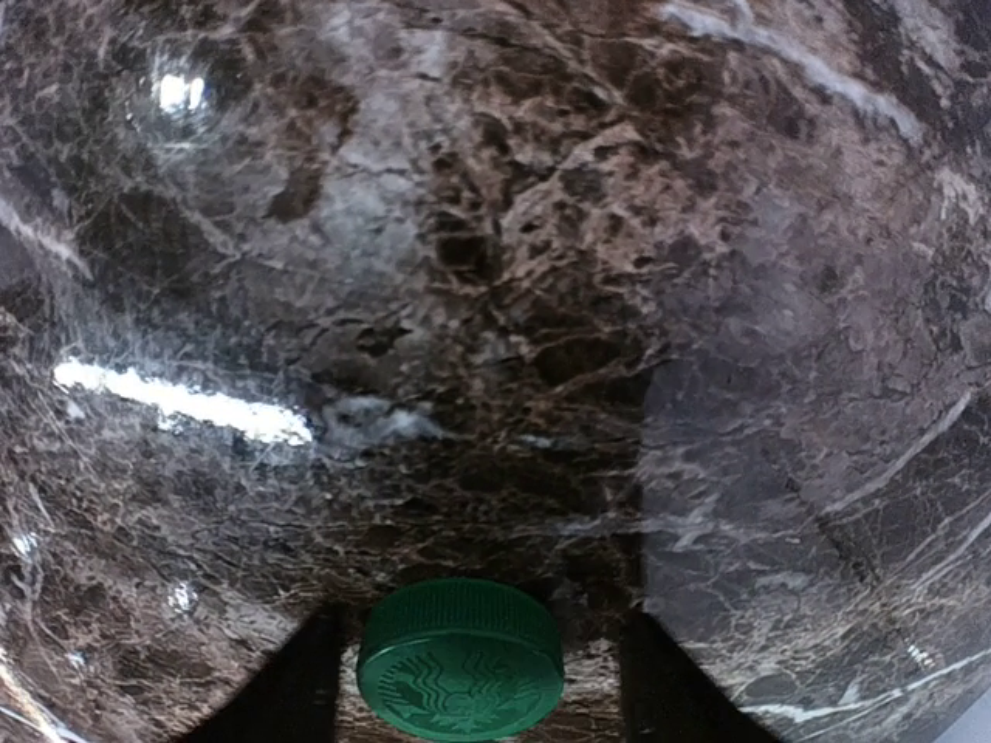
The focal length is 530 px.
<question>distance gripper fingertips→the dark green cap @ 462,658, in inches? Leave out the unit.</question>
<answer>0.4</answer>
